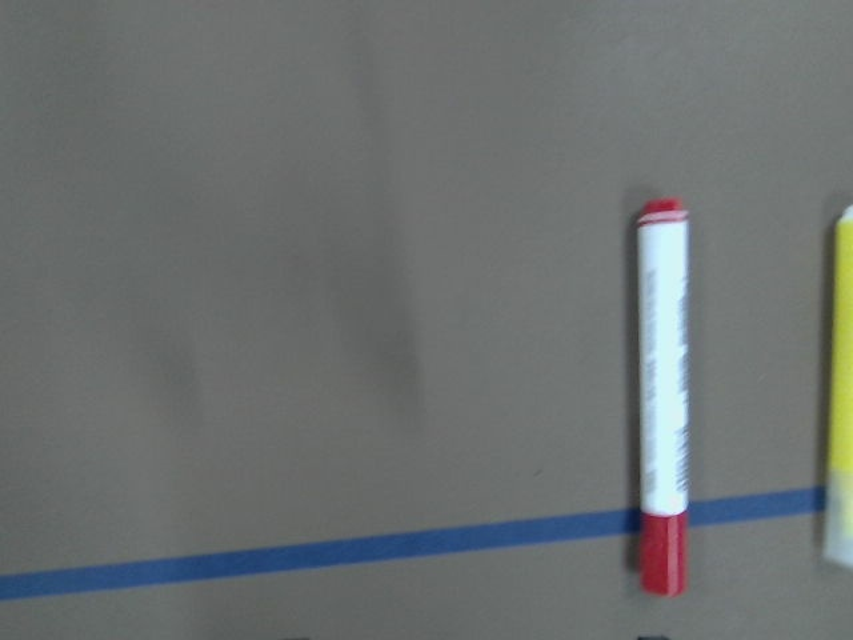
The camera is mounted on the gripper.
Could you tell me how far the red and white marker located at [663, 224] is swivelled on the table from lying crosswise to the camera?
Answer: about 87°
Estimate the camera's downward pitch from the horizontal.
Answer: about 84°
